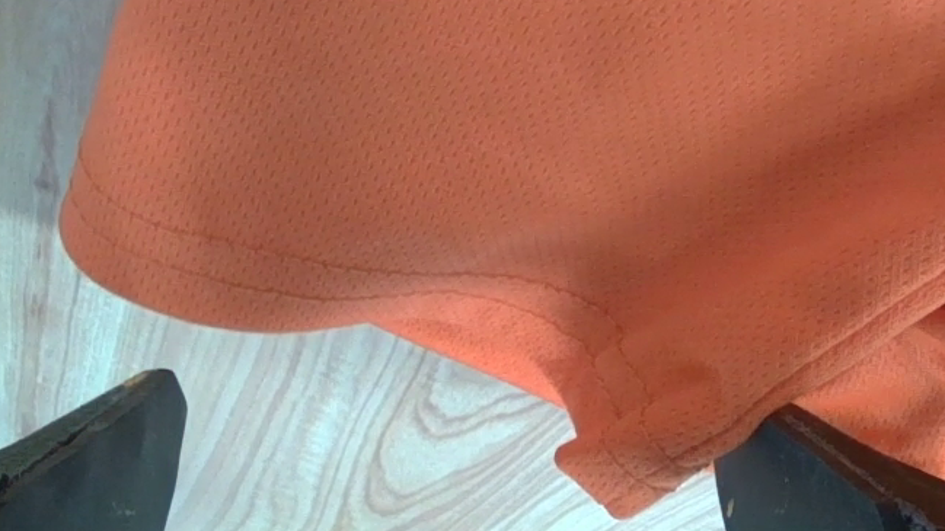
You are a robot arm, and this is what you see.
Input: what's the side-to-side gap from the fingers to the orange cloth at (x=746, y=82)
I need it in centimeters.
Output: 3.7 cm to the right.
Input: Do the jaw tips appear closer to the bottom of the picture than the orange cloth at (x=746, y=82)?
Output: Yes.
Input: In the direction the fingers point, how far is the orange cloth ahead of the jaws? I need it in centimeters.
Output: 1.2 cm.
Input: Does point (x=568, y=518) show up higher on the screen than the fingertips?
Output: No.
